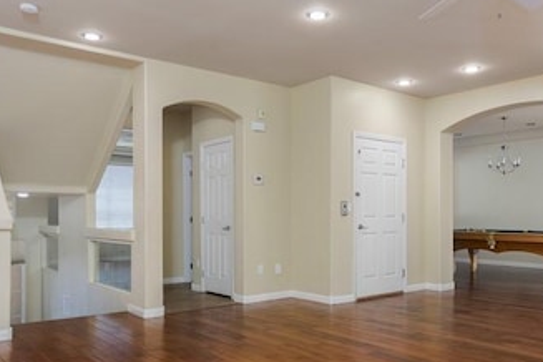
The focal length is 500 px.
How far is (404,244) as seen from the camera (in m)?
6.89

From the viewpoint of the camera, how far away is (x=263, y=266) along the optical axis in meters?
6.32

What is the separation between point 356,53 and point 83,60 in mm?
2872

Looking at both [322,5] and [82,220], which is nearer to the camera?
[322,5]

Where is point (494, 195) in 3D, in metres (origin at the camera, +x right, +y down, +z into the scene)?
(4.85, 0.32, 10.61)

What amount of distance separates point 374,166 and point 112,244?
137 inches

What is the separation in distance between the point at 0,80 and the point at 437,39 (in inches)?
176

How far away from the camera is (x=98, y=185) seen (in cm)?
733

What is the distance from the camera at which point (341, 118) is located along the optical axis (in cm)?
625

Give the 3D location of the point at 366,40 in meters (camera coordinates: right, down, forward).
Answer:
(0.91, -1.32, 4.85)

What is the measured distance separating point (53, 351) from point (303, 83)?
422 cm

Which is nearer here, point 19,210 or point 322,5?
point 322,5

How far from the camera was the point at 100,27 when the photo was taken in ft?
15.3

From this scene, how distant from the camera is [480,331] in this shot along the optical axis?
451cm

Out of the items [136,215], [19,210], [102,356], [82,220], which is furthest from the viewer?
[19,210]

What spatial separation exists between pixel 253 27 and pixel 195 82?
1533 millimetres

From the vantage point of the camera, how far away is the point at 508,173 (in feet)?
34.0

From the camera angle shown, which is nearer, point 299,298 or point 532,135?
point 299,298

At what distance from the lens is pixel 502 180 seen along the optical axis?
10485 millimetres

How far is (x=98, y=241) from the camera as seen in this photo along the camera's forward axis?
660cm

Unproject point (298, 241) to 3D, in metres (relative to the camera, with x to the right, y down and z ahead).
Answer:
(0.36, 0.81, 6.51)

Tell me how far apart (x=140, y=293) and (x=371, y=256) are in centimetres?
293

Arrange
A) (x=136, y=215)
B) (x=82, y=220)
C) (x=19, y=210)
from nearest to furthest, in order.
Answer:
(x=136, y=215) → (x=82, y=220) → (x=19, y=210)
